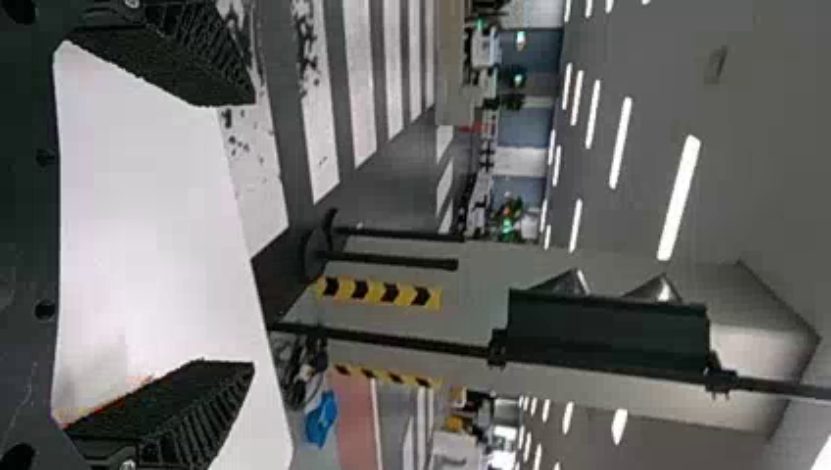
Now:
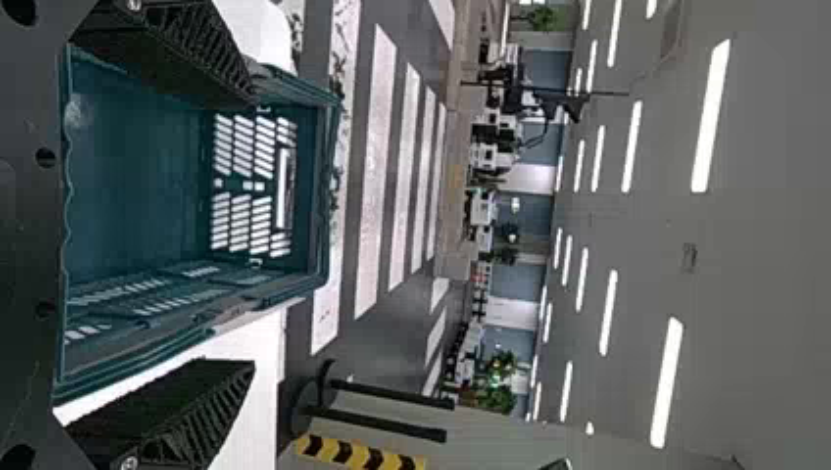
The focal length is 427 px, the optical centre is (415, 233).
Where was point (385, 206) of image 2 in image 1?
[372, 41]
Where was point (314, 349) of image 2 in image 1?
[316, 197]
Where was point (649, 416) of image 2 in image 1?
[657, 236]
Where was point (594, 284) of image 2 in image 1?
[606, 117]
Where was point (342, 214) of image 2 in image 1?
[323, 50]
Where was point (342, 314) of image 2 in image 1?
[340, 164]
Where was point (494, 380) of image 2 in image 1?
[505, 226]
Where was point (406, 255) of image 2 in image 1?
[404, 103]
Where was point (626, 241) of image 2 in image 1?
[643, 63]
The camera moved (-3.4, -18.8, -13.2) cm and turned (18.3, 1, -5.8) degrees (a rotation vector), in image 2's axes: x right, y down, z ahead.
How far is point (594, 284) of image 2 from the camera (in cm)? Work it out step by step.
Match in image 1: (606, 117)
Lens distortion: small
With the camera's turn undone = (606, 117) rotated by (-18.3, -1, 5.8) degrees = (596, 275)
Disparity in y = 275 - 284 = -9 px, too small to triangulate
Estimated depth ≈ 728.4 cm
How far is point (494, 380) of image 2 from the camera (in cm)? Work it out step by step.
Match in image 1: (505, 226)
Lens distortion: small
With the camera's turn undone = (505, 226) rotated by (-18.3, -1, 5.8) degrees = (495, 375)
Disparity in y = 375 - 380 = -5 px, too small to triangulate
Estimated depth ≈ 1058.5 cm
